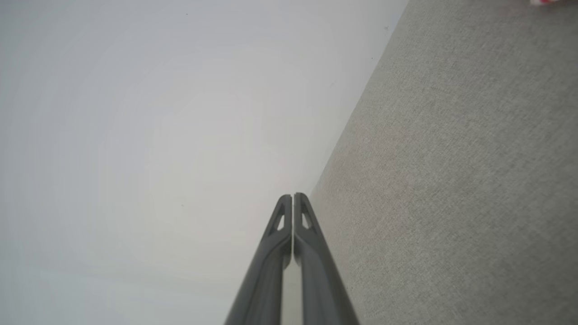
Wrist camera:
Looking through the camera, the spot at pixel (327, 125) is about 590 millimeters away.
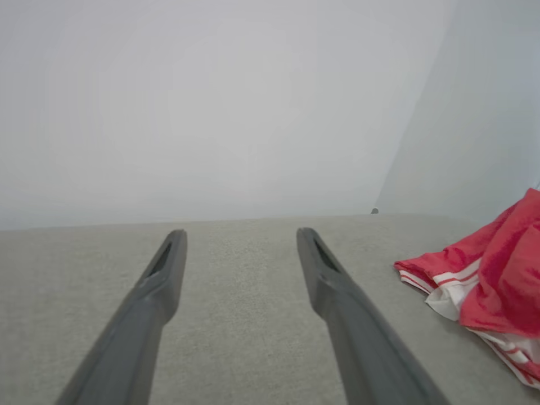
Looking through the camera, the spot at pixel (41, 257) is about 257 millimeters away.
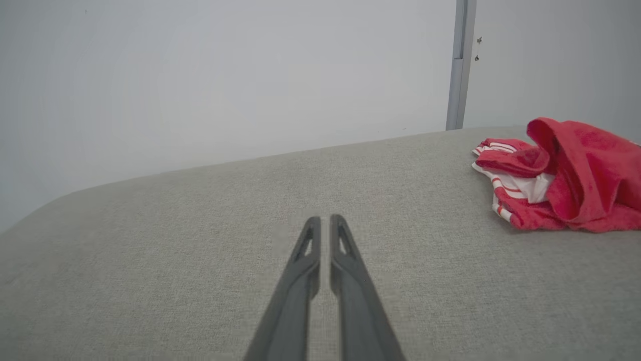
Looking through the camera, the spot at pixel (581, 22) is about 537 millimeters away.
